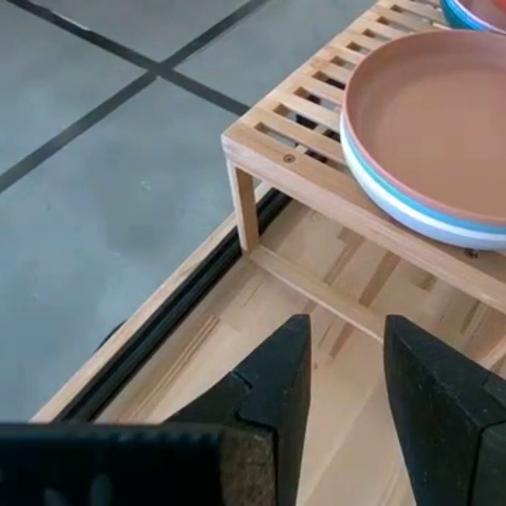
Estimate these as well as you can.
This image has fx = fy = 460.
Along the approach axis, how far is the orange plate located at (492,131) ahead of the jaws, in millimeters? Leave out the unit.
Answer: 232
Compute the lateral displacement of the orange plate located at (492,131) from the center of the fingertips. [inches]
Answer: 4.5 to the right
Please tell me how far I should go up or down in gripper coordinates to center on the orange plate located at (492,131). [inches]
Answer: 1.2 up
